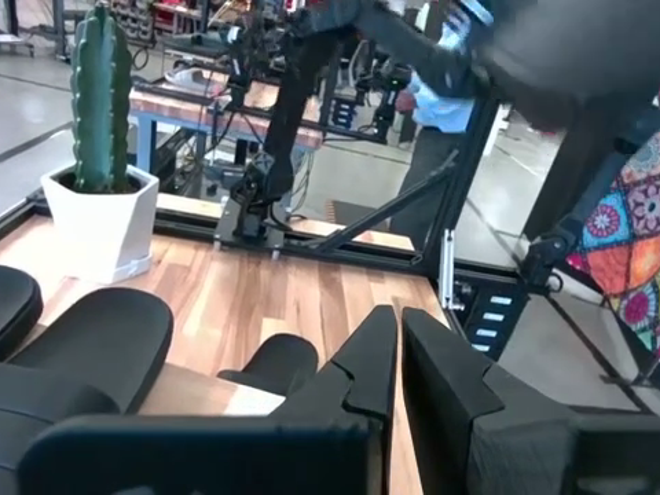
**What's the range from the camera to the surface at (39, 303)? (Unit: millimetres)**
It's about 362 millimetres away.

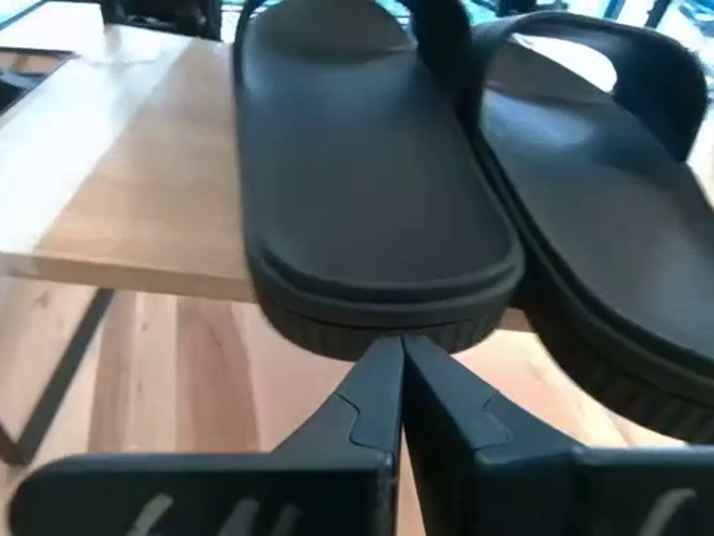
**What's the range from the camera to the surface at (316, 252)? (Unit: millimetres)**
It's about 128 millimetres away.

